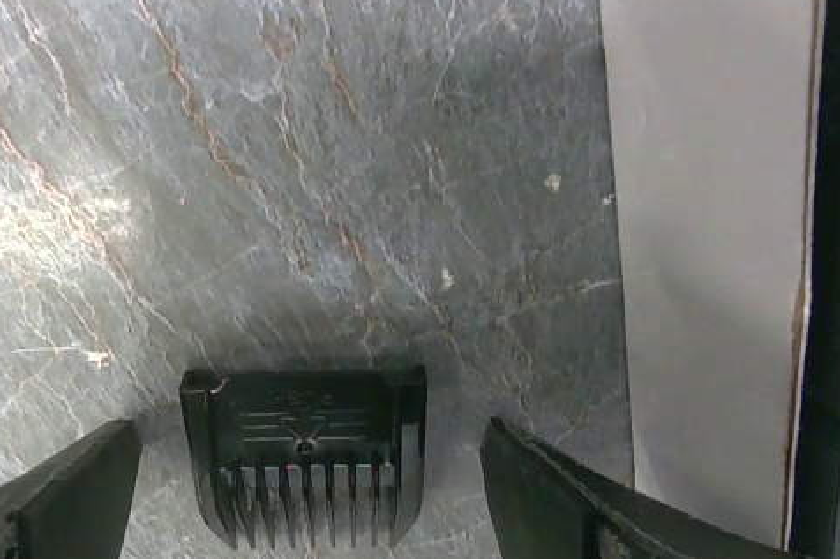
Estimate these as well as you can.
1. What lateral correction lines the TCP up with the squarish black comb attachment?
left: 0.1 centimetres
